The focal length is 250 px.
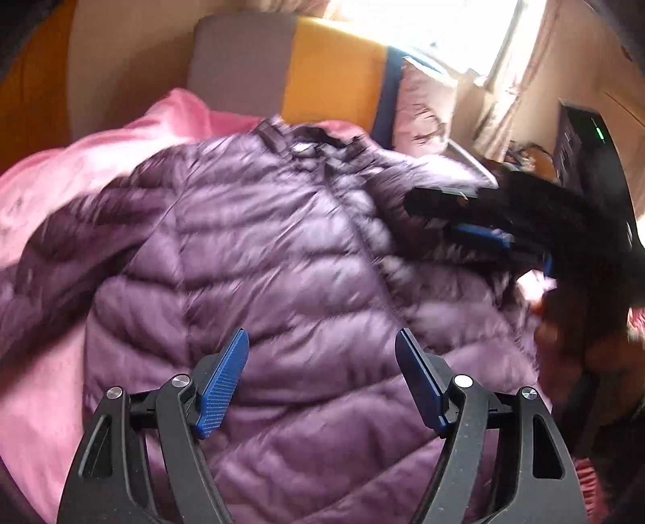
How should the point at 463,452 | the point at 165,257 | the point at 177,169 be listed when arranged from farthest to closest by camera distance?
the point at 177,169 > the point at 165,257 > the point at 463,452

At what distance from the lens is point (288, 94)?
733 millimetres

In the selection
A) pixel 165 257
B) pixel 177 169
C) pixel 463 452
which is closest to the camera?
pixel 463 452

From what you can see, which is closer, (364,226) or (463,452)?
(463,452)

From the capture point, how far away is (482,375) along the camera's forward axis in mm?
157

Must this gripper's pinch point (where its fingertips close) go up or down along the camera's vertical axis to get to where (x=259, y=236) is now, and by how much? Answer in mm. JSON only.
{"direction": "up", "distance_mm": 63}

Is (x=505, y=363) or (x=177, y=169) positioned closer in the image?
(x=505, y=363)

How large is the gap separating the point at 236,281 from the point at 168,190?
4.41 inches

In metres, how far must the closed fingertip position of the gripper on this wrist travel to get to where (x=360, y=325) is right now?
0.048

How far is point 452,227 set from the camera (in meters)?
0.139

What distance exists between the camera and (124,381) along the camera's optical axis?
109 mm

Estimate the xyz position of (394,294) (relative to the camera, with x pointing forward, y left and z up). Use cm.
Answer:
(19.8, -5.9, -1.9)

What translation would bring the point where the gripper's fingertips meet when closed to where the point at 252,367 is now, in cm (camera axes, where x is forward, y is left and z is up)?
(1.4, 4.4, -2.6)

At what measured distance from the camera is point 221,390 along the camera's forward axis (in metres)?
0.080

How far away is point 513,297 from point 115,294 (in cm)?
37.9

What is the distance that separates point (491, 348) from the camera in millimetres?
177

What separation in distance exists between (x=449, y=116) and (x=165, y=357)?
4.139ft

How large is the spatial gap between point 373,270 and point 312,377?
10.1cm

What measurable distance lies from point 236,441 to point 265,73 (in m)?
0.978

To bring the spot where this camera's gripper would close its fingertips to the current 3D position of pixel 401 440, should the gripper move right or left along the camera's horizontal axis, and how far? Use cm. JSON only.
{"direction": "right", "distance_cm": 4.9}

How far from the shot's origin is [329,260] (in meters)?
0.199

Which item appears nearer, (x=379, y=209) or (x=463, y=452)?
(x=463, y=452)

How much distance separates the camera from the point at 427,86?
74.3 cm

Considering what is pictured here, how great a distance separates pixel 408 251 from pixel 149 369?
9.07 inches

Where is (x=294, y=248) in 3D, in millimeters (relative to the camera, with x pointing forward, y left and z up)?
(199, 23, 18)

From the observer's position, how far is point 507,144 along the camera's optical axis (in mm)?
1220

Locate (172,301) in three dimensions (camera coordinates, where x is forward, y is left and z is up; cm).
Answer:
(15.2, 10.6, -2.1)
